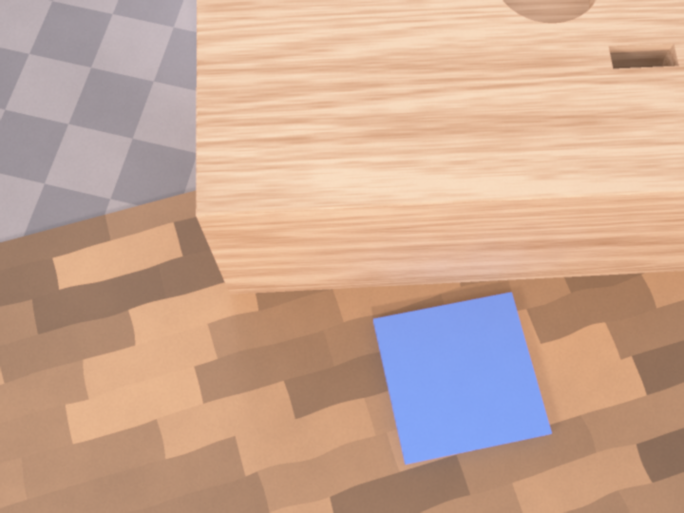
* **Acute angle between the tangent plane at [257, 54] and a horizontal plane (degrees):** 0 degrees
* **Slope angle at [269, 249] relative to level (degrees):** 90 degrees
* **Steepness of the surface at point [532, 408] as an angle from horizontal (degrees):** 0 degrees
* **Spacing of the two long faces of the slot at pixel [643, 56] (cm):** 0.8 centimetres
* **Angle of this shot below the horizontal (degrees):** 71 degrees
